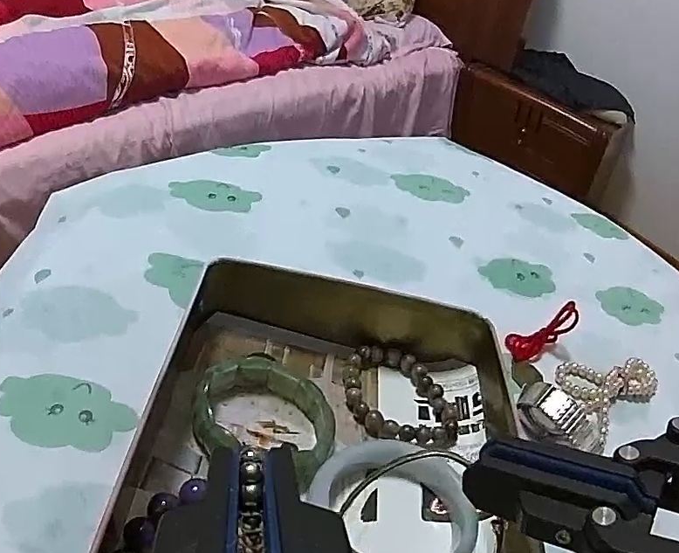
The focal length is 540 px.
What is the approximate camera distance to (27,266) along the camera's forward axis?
0.960 feet

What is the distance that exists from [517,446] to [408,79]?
4.736ft

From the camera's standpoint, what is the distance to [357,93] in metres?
1.283

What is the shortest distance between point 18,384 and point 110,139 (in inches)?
27.03

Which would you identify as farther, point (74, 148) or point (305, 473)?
point (74, 148)

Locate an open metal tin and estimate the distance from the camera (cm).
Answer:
(348, 292), 27.0 cm

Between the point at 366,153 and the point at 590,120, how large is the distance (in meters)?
1.314

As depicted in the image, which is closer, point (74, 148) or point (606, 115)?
point (74, 148)

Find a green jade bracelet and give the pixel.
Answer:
[265,401]

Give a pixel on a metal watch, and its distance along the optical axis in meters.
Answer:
[553, 410], 0.258 meters

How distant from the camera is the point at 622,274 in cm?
43.2

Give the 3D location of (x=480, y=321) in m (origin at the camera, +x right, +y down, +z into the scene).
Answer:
(0.073, 0.022, 0.271)

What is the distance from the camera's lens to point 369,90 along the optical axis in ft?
4.328

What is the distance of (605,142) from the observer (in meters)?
1.449

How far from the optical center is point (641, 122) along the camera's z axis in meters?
1.669

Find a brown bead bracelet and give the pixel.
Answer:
(401, 388)

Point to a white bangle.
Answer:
[401,528]

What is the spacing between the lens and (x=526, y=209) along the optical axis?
1.576ft

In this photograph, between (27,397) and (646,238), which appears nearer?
(27,397)

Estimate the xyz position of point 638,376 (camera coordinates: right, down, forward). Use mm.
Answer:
(210, 63, 327)

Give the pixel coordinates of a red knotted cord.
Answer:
[545,331]

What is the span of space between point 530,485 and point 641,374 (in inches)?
9.69

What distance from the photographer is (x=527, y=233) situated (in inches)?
17.50
